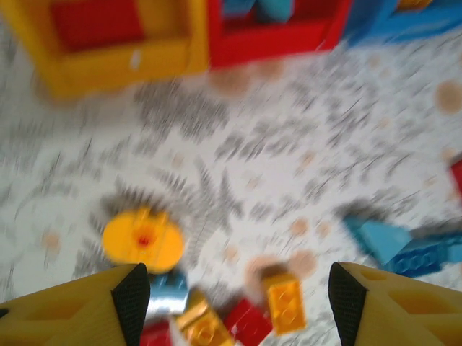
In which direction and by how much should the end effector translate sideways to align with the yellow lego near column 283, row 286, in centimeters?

right by 4.4 cm

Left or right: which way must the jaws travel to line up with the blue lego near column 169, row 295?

left

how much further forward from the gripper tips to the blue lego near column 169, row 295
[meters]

0.089 m

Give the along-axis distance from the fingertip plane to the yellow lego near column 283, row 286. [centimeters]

11.7 cm

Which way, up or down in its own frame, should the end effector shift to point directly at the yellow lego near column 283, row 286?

down

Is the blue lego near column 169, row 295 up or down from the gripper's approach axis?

down

